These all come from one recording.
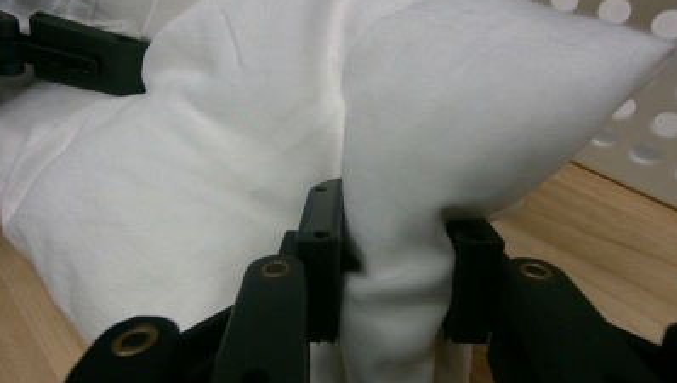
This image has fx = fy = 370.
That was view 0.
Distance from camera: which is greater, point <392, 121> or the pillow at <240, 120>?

The pillow at <240, 120>, by depth.

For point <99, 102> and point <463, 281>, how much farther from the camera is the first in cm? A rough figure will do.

By about 8 centimetres.

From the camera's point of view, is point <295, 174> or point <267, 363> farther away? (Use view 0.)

Point <295, 174> is more distant.

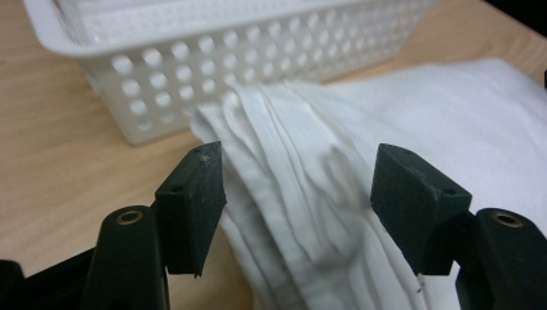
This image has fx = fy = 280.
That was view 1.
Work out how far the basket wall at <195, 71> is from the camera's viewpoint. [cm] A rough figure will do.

The camera is 17 centimetres from the basket wall at <195, 71>.

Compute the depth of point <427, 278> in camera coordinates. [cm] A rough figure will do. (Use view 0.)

That's 8 centimetres.

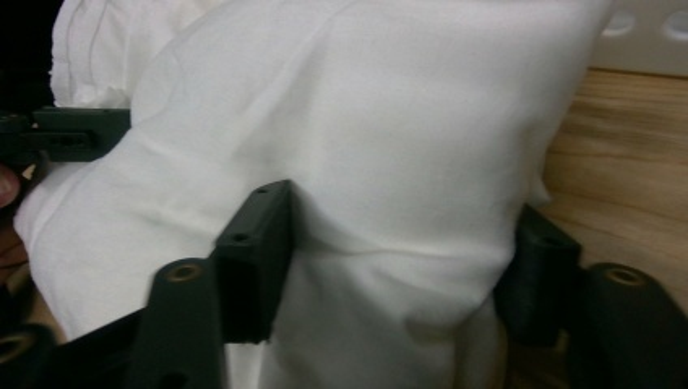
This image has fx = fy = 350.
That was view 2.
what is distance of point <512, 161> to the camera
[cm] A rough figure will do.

8 centimetres, roughly.

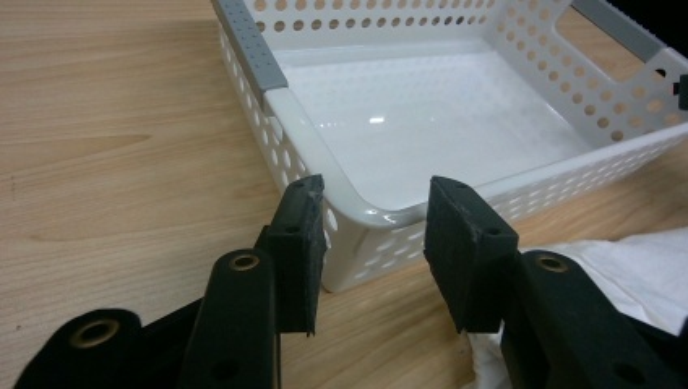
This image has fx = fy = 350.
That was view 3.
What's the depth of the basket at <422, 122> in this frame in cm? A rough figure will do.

Roughly 27 centimetres.

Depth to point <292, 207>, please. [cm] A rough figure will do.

The camera is 9 centimetres from point <292, 207>.

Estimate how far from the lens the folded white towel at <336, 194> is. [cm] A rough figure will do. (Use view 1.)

Depth: 14 centimetres.

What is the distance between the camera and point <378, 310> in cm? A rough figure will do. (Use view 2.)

About 8 centimetres from the camera.

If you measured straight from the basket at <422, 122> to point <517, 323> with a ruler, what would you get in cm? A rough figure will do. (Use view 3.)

Somewhere around 21 centimetres.

